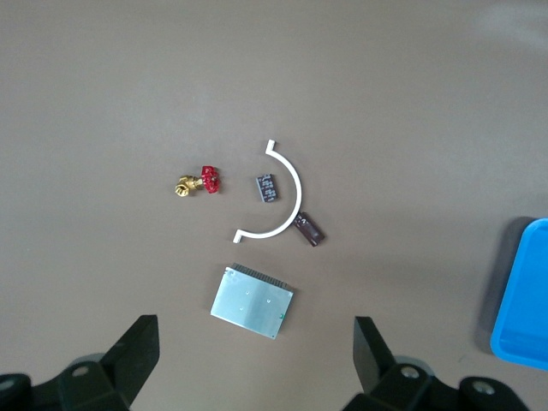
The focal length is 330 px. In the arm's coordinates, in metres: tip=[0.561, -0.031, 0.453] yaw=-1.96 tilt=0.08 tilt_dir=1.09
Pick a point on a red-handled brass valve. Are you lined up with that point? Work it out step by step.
Red-handled brass valve: pixel (210, 181)
Going straight down, the gripper lands at: (291, 223)
Offset right in the picture ~ -0.141 m
Offset up in the picture ~ 0.077 m
Picture right, in the arm's axes = (cos(yaw), sin(yaw)) = (cos(-1.96), sin(-1.96)) = (-0.379, -0.925)
Picture up, in the arm's axes = (-sin(yaw), cos(yaw)) = (0.925, -0.379)
Move = offset right * picture right + offset up * picture up = -0.141 * (-0.379, -0.925) + 0.077 * (0.925, -0.379) = (0.125, 0.101) m
Goal = tip + move = (0.561, -0.031) + (0.125, 0.101) = (0.686, 0.070) m
Length of the move = sqrt(0.125**2 + 0.101**2) = 0.161 m
Lined up (within 0.02 m)? 0.161 >= 0.02, so no
